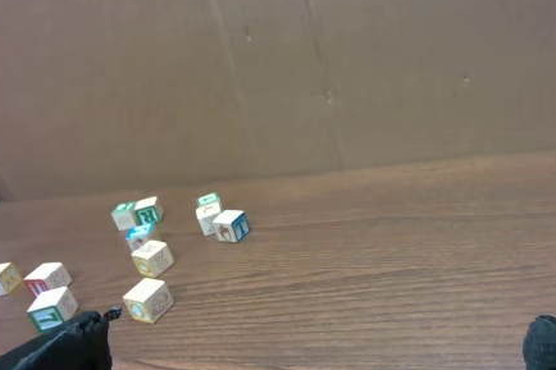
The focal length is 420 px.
Q1. fingertips to the owl cube located at <149, 300> under 300 mm?
a: No
b: Yes
A1. a: No

Q2. gripper pushed 100 mm where it points... still short of the white-faced cube located at <53, 307>?
a: No
b: Yes
A2. b: Yes

Q3. Left or right of the claw is the white-faced cube located at <53, 307>?
a: left
b: right
A3. a: left

